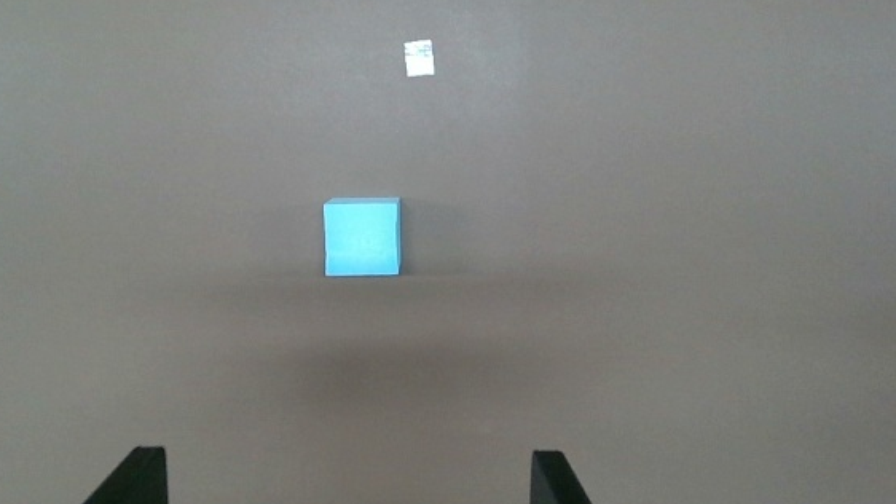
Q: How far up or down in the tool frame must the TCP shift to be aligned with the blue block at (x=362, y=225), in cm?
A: 3.5 cm up
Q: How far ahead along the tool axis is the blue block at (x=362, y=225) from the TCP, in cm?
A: Roughly 34.4 cm
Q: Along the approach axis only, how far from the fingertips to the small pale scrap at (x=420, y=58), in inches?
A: Roughly 15.6 in
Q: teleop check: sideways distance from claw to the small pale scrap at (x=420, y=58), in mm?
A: 35 mm right
